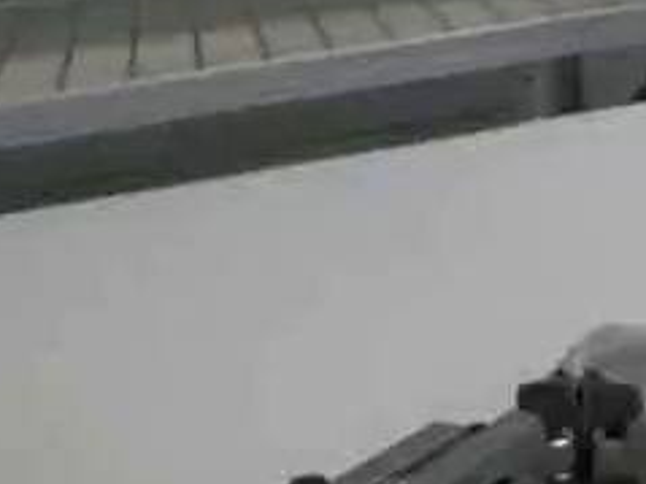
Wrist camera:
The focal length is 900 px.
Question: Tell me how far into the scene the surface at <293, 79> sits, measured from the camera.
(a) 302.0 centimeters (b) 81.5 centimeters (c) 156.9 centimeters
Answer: b

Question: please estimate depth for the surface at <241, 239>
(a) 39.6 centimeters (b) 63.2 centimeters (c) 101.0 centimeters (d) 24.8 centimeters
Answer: a

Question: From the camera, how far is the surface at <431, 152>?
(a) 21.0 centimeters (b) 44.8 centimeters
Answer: b

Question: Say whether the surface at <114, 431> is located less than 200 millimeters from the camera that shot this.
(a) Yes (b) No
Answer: b

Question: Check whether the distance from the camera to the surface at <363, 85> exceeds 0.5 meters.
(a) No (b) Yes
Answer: b

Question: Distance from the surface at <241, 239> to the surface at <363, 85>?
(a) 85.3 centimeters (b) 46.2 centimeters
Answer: b

